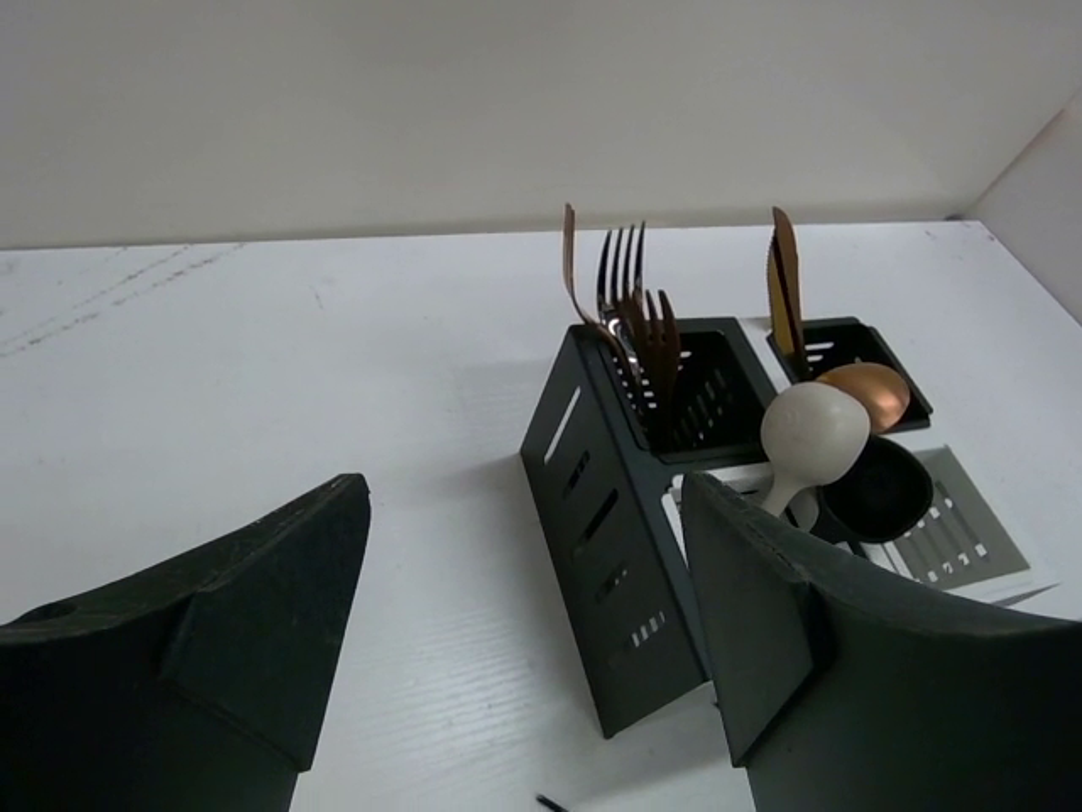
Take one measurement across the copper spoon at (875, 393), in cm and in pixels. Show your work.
True size ~ 3.6 cm
Edge pixels: (845, 365), (901, 417)
Apparent size = sqrt((901 - 845)**2 + (417 - 365)**2) = 76 px
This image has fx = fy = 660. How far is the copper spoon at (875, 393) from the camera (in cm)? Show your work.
Distance = focal length * true size / apparent size = 660 * 3.6 / 76 = 31.3 cm
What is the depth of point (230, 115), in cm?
42.4
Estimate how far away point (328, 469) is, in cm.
41.2
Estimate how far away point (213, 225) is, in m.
0.49
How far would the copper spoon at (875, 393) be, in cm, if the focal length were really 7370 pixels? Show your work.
Distance = focal length * true size / apparent size = 7370 * 3.6 / 76 = 349.1 cm
